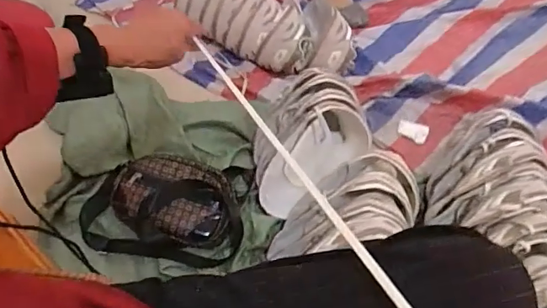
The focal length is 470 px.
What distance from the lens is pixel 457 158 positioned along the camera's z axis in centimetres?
94.0

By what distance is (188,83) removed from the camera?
124.1cm

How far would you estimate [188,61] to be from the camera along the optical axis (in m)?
1.265

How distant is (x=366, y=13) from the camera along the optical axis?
1.384 m

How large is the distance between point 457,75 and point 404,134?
0.276 m

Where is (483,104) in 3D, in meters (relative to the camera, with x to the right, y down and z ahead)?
(0.486, -0.114, 1.091)

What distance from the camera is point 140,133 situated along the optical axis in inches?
43.17

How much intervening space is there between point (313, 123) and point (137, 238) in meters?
0.411

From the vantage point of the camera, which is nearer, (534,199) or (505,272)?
(505,272)

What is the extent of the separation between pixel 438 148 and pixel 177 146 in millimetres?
595

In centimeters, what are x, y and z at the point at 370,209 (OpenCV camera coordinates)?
(16.2, 9.3, 78.5)

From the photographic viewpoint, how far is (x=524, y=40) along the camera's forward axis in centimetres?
134.5

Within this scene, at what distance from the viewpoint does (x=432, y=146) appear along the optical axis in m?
1.111

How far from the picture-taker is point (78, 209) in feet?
3.154

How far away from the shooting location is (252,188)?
0.924m

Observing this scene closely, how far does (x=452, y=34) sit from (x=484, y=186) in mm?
651

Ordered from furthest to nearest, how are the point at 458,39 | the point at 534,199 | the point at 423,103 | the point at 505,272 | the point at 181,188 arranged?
the point at 458,39, the point at 423,103, the point at 181,188, the point at 534,199, the point at 505,272

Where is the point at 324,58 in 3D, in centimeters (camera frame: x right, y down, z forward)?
(12.1, -22.7, 112.0)

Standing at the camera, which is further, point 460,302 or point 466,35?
point 466,35

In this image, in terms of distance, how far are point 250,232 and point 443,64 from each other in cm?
77.2

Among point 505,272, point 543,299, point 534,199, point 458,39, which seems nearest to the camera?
point 505,272

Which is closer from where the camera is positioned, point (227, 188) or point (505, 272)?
point (505, 272)

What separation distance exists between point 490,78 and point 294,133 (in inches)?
24.30
